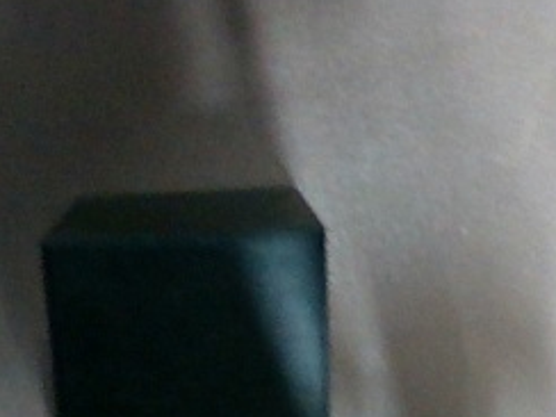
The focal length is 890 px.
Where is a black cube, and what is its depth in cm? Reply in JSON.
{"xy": [185, 297], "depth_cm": 11.3}
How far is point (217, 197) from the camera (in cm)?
13.8
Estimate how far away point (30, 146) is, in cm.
13.9
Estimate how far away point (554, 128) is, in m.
0.147
